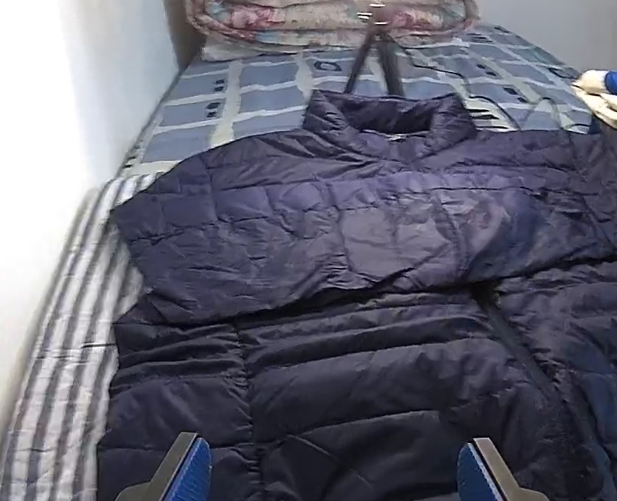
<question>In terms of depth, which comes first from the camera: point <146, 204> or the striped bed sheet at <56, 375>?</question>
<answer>striped bed sheet at <56, 375></answer>
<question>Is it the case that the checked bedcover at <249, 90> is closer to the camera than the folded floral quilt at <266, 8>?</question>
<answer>yep</answer>
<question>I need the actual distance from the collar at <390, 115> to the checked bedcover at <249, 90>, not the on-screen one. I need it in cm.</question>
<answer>37.6</answer>
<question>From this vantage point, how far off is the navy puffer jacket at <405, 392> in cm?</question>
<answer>30.8</answer>
